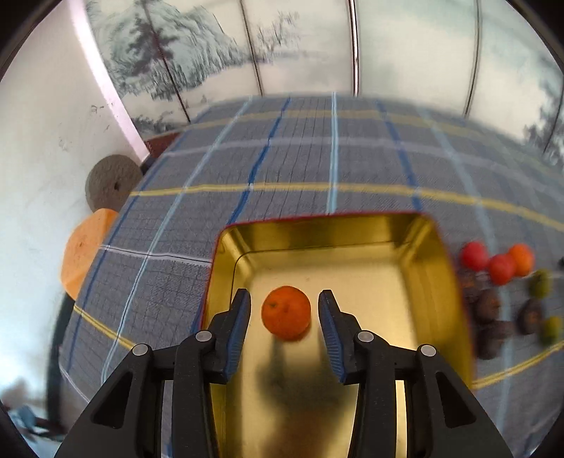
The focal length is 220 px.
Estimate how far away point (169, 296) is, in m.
0.195
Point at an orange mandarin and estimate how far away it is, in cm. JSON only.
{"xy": [286, 313], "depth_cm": 14.5}
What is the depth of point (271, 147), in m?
0.313
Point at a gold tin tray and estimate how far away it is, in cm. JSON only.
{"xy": [434, 282], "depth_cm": 14.3}
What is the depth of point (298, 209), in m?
0.233
